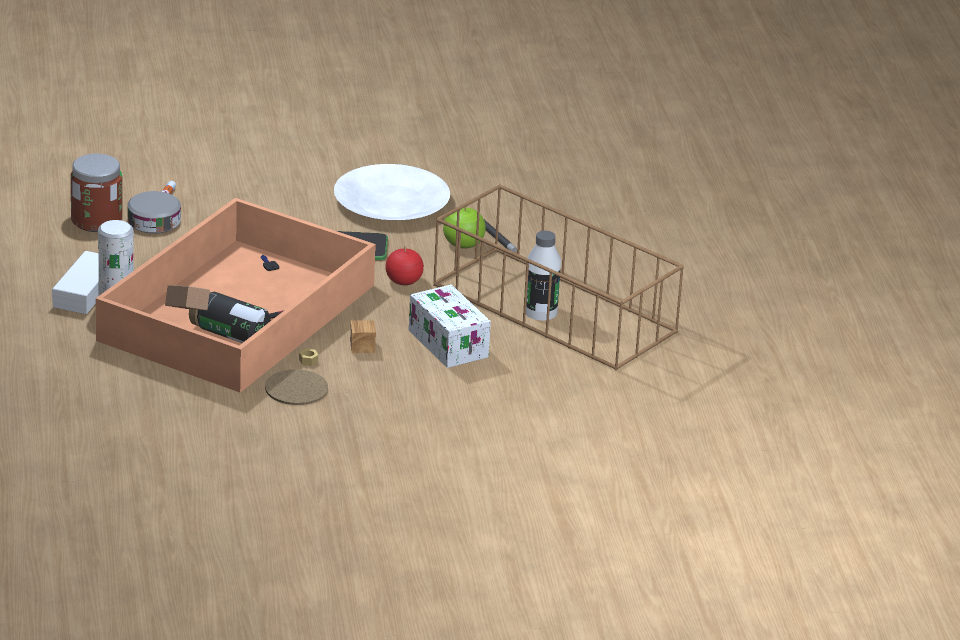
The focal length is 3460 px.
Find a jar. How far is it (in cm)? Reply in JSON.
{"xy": [230, 317], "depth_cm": 520.0}
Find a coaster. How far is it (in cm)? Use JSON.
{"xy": [296, 387], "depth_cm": 512.8}
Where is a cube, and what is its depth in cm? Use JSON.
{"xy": [363, 336], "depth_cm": 521.4}
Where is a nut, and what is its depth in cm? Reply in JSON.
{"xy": [308, 357], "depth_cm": 518.4}
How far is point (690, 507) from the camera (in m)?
4.91
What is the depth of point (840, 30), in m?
6.27
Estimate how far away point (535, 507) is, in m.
4.89
